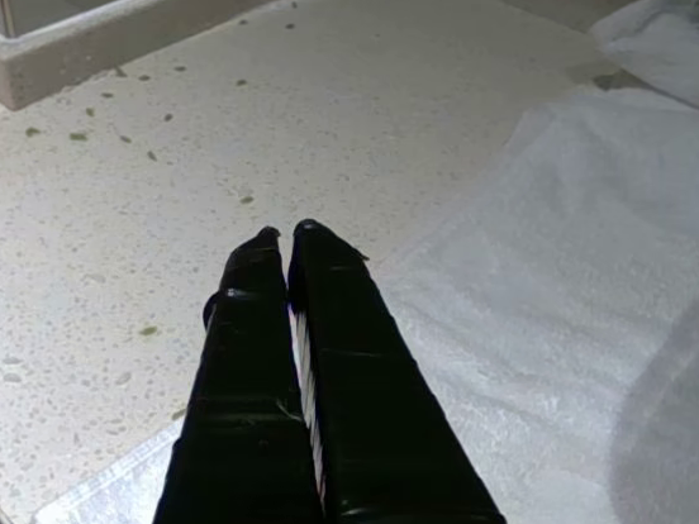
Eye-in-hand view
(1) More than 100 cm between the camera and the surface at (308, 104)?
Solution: no
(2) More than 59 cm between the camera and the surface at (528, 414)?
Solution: no
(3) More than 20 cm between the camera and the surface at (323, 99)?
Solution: yes
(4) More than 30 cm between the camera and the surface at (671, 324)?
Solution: yes
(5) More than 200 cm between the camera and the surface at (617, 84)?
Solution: no
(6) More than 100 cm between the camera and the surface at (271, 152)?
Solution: no
